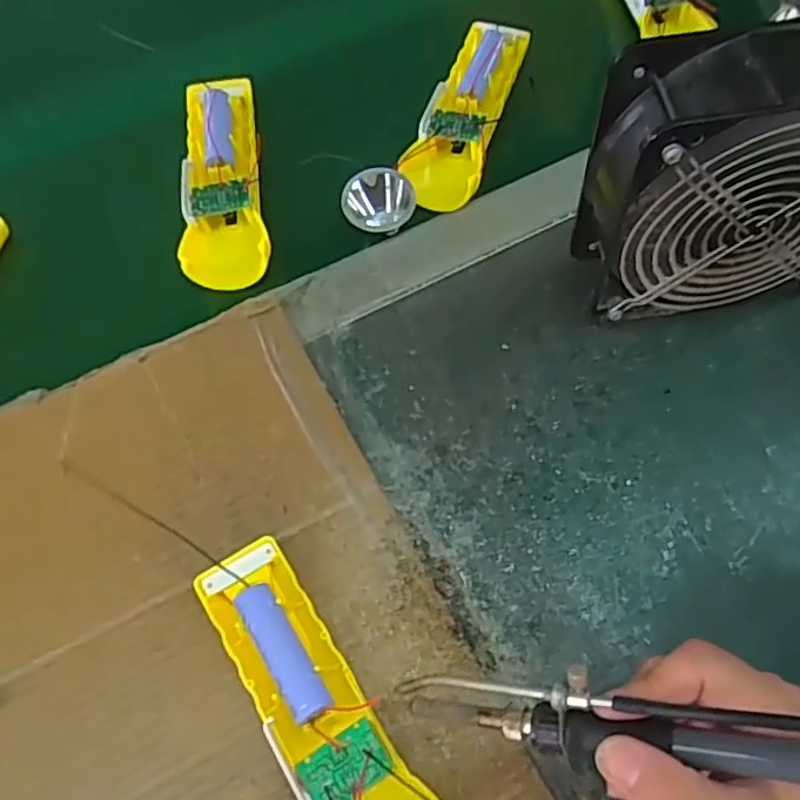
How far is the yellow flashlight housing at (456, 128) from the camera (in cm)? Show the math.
Edges: (492, 22), (425, 210)
Physical span ≈ 12.7 cm
Span in pixels = √((492 - 425)² + (210 - 22)²) = 200 px
Focal length ≈ 700 px
Distance from the camera = focal length · physical span / span in pixels = 700 · 12.7 / 200 = 44.5 cm
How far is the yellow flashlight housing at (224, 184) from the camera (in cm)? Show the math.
Edges: (224, 79), (224, 291)
Physical span ≈ 13.0 cm
Span in pixels = 291 - 79 = 212 px
Distance from the camera = focal length · physical span / span in pixels = 700 · 13.0 / 212 = 42.9 cm
